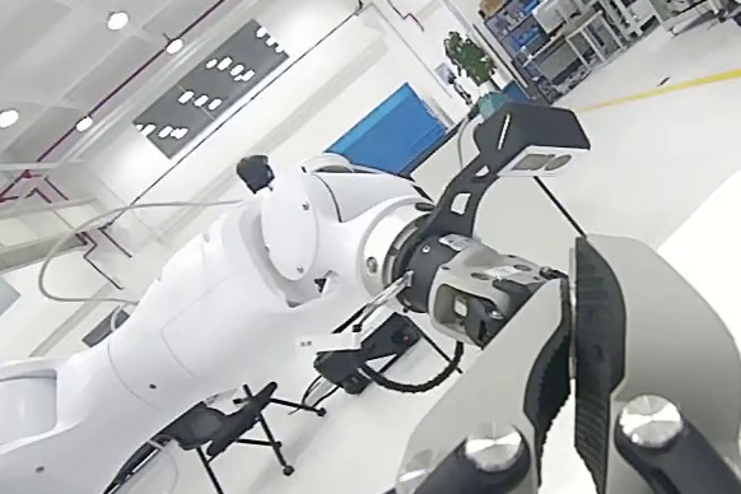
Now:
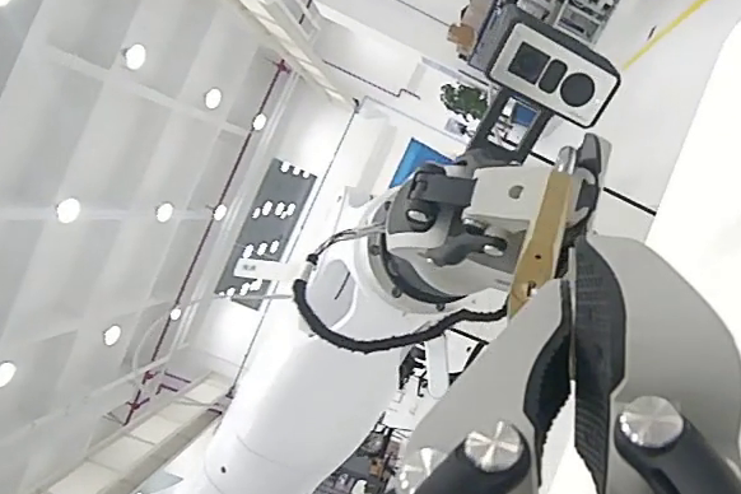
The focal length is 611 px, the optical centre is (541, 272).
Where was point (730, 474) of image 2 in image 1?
on the gripper
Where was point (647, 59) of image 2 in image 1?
[652, 103]
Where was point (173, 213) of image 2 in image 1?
[126, 25]
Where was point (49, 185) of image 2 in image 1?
out of view
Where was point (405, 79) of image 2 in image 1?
[417, 6]
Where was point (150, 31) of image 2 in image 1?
out of view
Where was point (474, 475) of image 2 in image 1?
on the gripper
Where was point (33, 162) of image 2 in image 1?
out of view
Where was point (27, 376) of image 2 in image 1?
out of view
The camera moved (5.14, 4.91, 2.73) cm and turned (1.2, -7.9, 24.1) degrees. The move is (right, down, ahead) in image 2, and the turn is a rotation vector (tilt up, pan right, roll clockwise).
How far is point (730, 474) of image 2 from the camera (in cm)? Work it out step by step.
Match in image 1: it moves with the camera, so can't triangulate
Estimated depth ≈ 8.0 cm
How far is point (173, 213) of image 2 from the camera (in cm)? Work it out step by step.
Match in image 1: (126, 25)
Lens distortion: too large to triangulate
Estimated depth ≈ 561.9 cm
